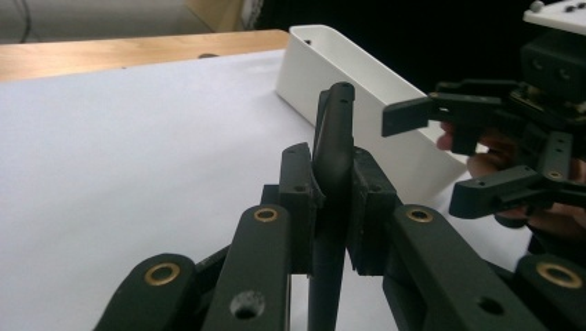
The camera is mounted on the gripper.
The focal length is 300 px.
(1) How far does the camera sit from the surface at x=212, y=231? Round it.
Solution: 26cm
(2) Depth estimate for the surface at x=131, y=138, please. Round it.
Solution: 30cm
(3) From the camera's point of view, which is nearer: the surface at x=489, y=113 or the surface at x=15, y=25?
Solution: the surface at x=489, y=113
